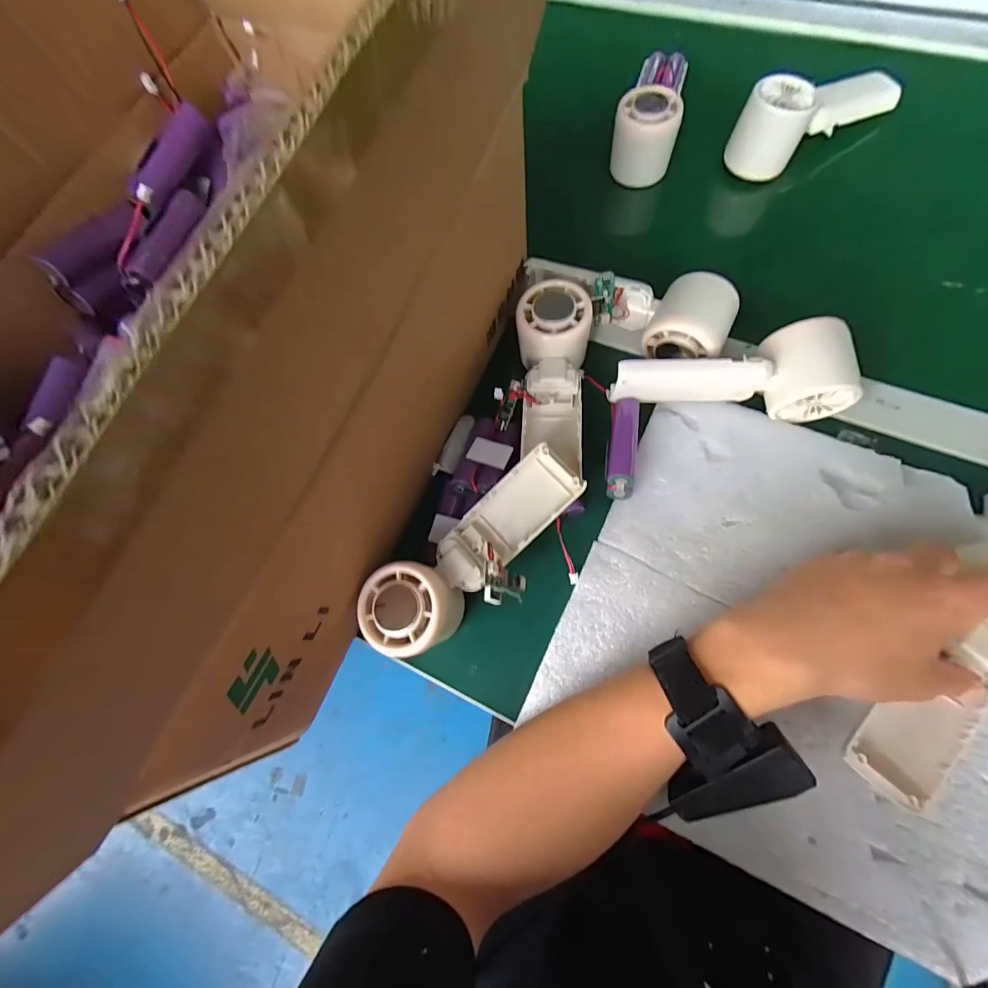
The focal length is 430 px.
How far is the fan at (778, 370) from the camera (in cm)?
31.0
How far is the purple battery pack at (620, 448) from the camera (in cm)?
31.4
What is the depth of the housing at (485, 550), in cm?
28.8
